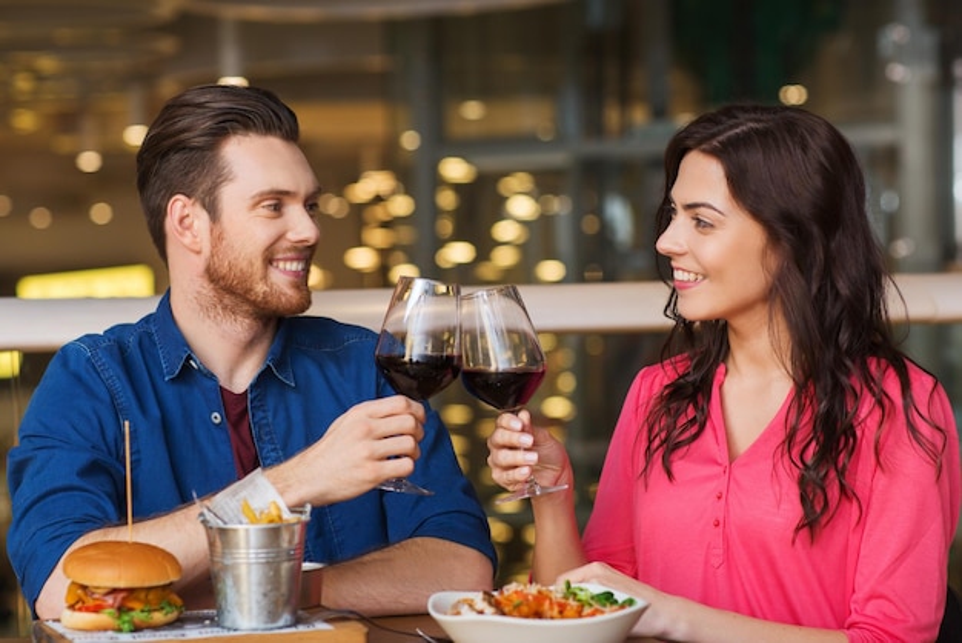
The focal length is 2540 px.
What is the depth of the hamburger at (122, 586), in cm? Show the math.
Edges: (62, 570), (181, 570)
Physical span ≈ 10.8 cm
Apparent span = 181 - 62 = 119 px
Depth = focal length * physical span / apparent span = 2540 * 10.8 / 119 = 230.5 cm
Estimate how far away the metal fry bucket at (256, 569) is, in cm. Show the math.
Edges: (256, 524), (256, 630)
Physical span ≈ 9.5 cm
Apparent span = 630 - 524 = 106 px
Depth = focal length * physical span / apparent span = 2540 * 9.5 / 106 = 227.6 cm
